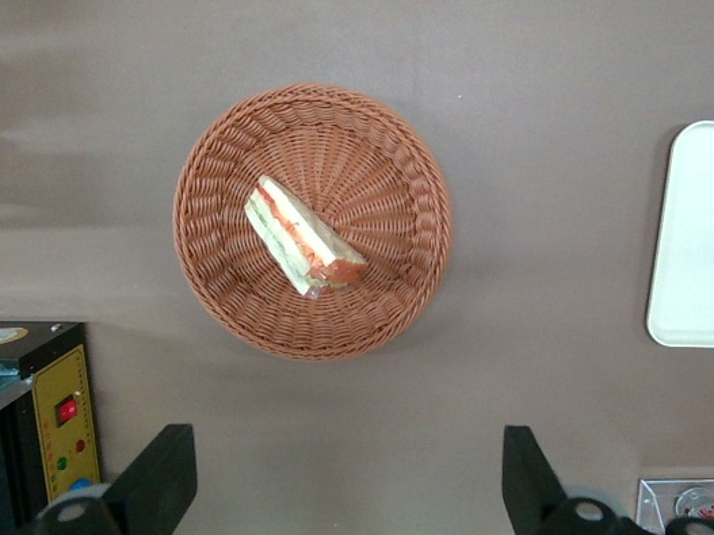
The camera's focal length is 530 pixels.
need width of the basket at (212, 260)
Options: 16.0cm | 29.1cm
29.1cm
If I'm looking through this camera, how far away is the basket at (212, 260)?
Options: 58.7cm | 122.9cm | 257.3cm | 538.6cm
58.7cm
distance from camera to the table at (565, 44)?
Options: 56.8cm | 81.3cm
56.8cm
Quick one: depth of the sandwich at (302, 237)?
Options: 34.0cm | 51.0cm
51.0cm
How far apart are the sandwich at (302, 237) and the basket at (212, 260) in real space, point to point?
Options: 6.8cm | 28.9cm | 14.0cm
14.0cm
